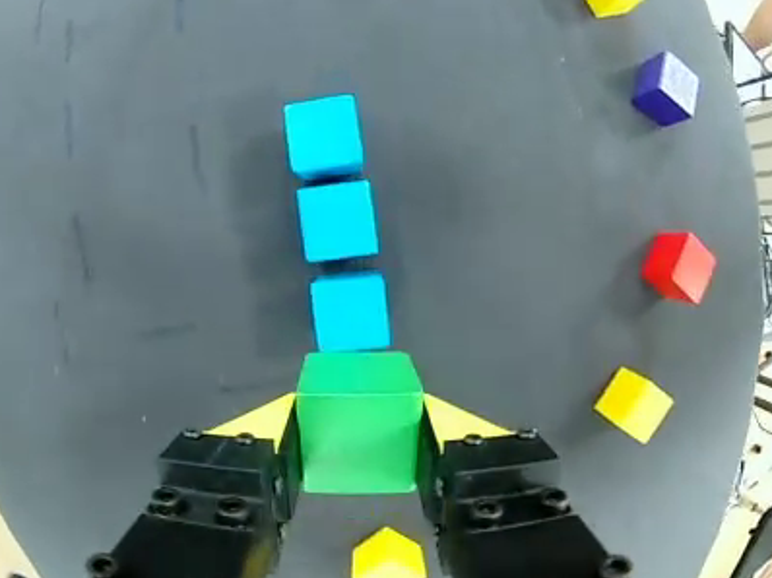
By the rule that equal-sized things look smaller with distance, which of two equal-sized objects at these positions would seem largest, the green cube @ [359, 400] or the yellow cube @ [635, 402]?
the green cube
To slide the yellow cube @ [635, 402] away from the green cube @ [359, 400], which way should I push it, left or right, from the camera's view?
right
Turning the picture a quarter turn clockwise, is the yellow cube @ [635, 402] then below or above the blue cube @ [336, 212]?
below
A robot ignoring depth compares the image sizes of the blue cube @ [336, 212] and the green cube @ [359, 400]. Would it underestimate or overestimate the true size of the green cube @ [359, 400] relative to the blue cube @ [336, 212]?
overestimate
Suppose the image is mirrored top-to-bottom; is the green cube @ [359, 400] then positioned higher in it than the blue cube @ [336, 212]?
yes
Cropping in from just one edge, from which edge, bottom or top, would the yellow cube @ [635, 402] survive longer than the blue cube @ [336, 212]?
top
